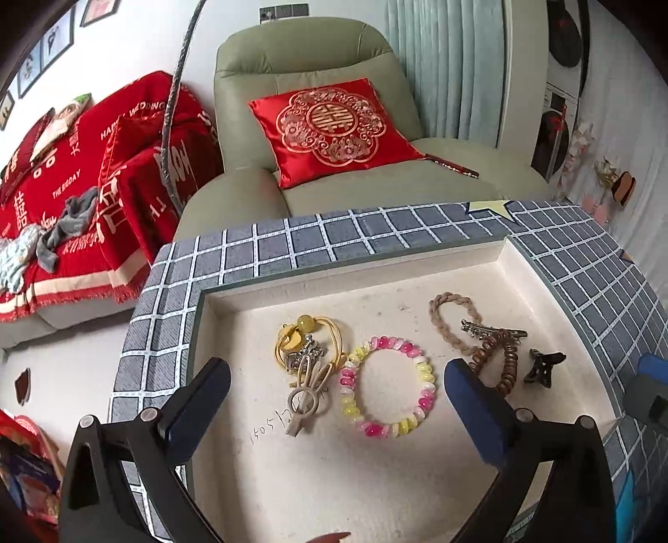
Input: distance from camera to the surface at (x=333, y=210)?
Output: about 0.508 m
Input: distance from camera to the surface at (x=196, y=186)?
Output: about 0.853 m
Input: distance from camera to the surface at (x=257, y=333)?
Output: about 0.195 m
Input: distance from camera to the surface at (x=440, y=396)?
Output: about 0.151 m
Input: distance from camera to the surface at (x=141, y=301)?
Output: about 0.226 m
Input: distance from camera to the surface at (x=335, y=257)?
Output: about 0.257 m
